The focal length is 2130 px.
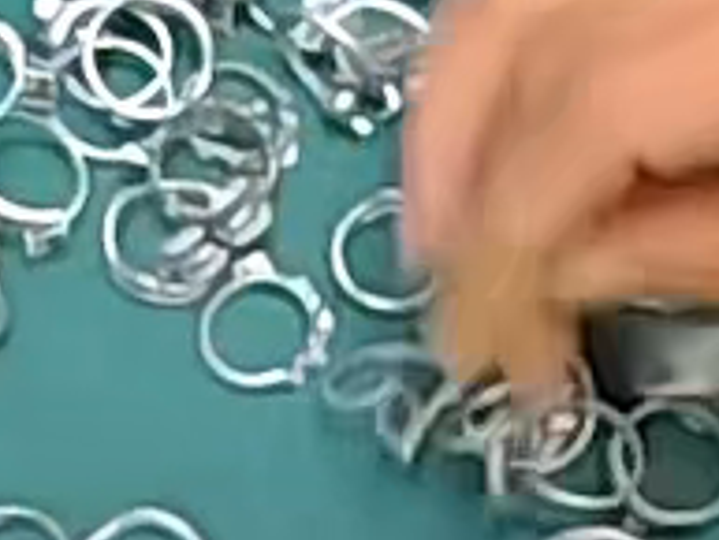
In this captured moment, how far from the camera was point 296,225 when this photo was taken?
0.344m

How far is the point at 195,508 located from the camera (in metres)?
0.324

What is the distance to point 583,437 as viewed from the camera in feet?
1.058

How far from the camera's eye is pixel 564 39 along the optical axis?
27.5 cm

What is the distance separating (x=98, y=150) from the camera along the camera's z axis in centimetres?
35.3

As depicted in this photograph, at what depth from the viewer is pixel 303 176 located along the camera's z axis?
35.0 centimetres

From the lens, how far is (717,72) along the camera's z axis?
0.830ft

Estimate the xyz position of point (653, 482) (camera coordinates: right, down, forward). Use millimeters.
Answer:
(44, 32, 320)

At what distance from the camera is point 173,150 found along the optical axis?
35.3cm

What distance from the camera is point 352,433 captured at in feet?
1.078

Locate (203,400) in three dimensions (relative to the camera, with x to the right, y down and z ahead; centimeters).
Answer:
(-2.4, 2.0, 33.4)

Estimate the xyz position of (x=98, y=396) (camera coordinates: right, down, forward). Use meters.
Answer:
(-0.041, 0.020, 0.334)
